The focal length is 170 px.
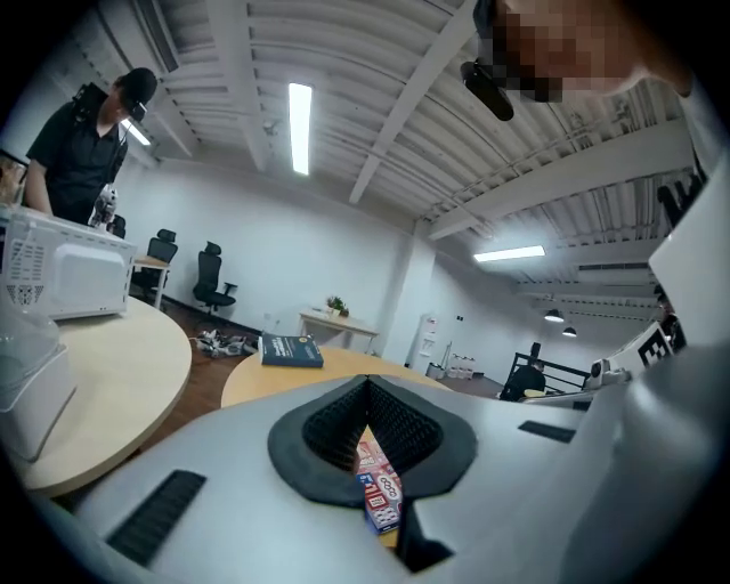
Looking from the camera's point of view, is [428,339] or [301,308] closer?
[301,308]

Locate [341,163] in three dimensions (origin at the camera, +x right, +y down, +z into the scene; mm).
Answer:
(-410, -2064, 2367)

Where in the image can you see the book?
(380,487)

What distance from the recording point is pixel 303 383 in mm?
535

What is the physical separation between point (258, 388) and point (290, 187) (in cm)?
319.7

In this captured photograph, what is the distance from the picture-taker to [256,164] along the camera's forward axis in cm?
219.1

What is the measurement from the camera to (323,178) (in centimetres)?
272.9

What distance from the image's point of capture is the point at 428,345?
327.2 cm

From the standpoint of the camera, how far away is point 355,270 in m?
3.065

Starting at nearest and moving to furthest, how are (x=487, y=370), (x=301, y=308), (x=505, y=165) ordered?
(x=505, y=165) → (x=301, y=308) → (x=487, y=370)

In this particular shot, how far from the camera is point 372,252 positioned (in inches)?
123.81

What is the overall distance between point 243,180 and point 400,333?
4.015m

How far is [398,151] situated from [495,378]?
6.339 metres

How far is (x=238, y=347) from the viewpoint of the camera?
1.735 meters

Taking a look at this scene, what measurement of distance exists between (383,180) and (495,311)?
449.1 centimetres

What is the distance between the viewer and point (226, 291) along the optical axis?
7.692ft

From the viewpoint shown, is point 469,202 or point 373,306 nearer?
point 469,202

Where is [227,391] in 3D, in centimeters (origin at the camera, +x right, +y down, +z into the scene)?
(-36.4, 25.9, 34.1)
